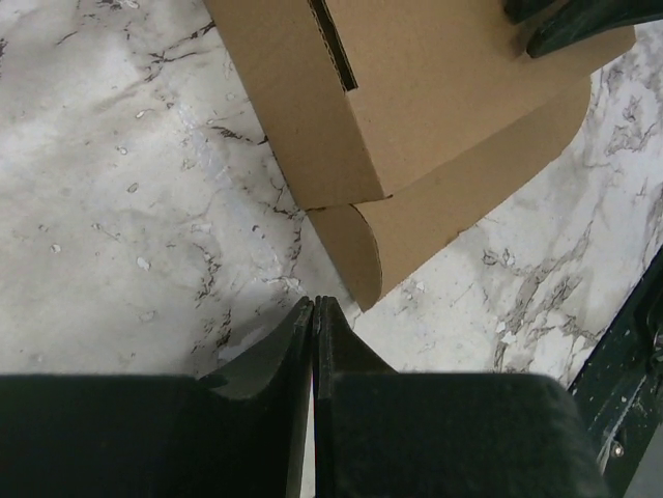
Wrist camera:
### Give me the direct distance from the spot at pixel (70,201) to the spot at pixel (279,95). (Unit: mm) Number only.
70

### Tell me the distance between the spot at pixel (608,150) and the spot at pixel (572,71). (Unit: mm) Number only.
159

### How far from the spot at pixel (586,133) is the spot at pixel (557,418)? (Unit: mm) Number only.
303

